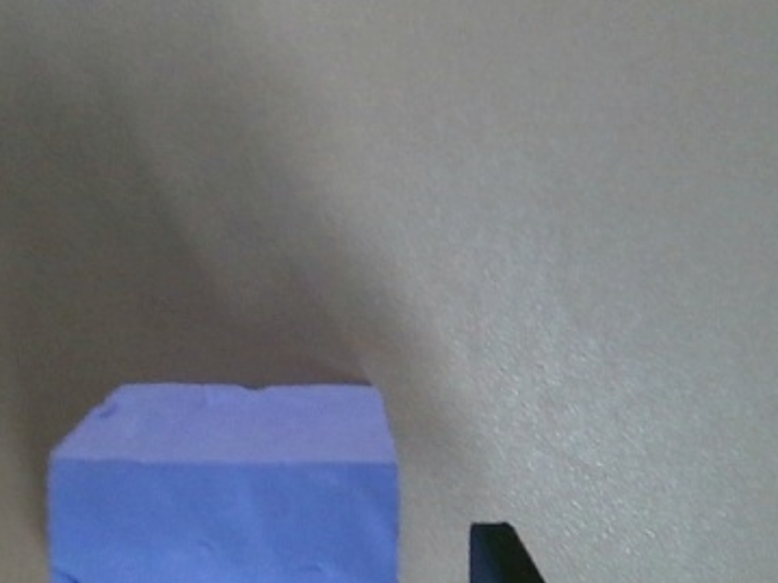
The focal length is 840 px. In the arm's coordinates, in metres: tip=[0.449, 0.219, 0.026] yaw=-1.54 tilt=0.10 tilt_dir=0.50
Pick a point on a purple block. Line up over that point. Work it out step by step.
Purple block: pixel (226, 575)
Going straight down, the gripper lands at: (225, 536)
Error right in the picture ~ 0.002 m
Error up in the picture ~ 0.003 m
Picture right, in the arm's axes = (cos(yaw), sin(yaw)) = (cos(-1.54), sin(-1.54)) = (0.031, -1.000)
Picture up, in the arm's axes = (-sin(yaw), cos(yaw)) = (1.000, 0.031)
Move = error right * picture right + error up * picture up = 0.002 * (0.031, -1.000) + 0.003 * (1.000, 0.031) = (0.003, -0.002) m
Goal = tip + move = (0.449, 0.219) + (0.003, -0.002) = (0.452, 0.217) m
Length of the move = sqrt(0.003**2 + (-0.002)**2) = 0.004 m
Lined up before the move (within 0.02 m)? 0.004 < 0.02, so yes
